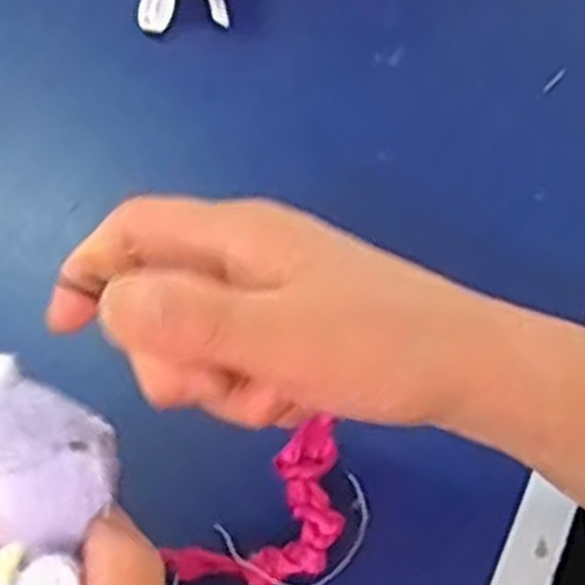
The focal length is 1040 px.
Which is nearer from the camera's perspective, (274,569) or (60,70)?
(274,569)

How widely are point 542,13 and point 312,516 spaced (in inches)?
12.02

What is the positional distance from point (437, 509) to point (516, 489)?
29mm

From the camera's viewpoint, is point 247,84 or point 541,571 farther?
point 247,84

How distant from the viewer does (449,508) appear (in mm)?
381

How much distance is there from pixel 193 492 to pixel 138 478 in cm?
2.3

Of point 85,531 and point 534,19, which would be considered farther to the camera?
point 534,19

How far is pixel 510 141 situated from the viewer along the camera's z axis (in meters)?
0.49

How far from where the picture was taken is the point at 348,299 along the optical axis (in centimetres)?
30.0

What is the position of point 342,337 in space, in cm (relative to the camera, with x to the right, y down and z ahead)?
(1.4, 1.3, 29.5)

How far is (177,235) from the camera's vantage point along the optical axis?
324 millimetres

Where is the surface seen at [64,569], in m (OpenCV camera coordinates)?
(-0.064, 0.078, 0.296)

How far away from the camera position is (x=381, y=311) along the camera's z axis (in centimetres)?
30.2

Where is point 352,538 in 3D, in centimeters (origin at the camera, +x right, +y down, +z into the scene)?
(2.2, 8.9, 38.0)

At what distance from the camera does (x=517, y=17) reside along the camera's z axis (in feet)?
1.74

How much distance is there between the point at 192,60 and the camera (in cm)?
53.0

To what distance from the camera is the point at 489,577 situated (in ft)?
1.21

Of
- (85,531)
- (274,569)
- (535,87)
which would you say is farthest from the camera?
(535,87)

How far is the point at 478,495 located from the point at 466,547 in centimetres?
1.9

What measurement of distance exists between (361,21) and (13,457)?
0.32m

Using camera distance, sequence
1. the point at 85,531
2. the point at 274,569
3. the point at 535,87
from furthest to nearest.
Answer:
the point at 535,87
the point at 274,569
the point at 85,531

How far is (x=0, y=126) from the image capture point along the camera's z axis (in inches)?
19.99

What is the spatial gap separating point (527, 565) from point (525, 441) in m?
0.06
